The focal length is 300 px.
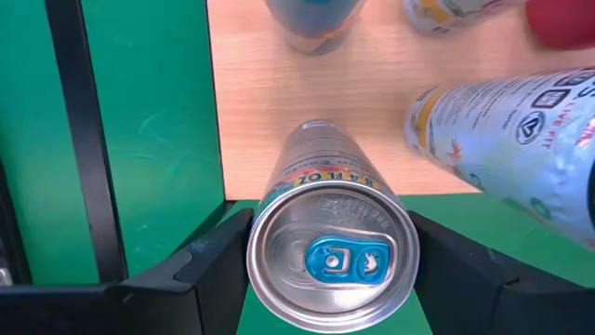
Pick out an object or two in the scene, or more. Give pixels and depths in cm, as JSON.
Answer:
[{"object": "slim blue-tabbed can", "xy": [327, 251], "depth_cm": 8.7}]

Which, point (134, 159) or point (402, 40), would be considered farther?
point (134, 159)

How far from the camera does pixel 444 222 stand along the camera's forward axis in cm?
28.8

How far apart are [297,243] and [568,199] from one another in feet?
0.24

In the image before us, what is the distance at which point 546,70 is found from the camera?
214 mm

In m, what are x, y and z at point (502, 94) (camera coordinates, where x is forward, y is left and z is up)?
(0.116, -0.079, 0.029)

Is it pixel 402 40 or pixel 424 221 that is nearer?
pixel 424 221

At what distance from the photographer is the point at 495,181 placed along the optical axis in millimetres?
110

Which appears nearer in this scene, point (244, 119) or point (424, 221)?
point (424, 221)

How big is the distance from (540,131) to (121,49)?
0.31 meters

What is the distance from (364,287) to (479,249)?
3.4 centimetres

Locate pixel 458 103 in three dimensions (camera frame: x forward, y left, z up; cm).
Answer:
(14.6, -7.7, 3.2)

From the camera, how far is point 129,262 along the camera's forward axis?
1.019 ft

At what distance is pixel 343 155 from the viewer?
110mm

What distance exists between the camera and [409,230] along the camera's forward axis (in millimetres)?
87

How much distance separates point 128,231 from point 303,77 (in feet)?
0.77

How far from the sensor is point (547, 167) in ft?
0.28

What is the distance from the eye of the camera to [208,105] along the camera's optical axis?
0.899 feet
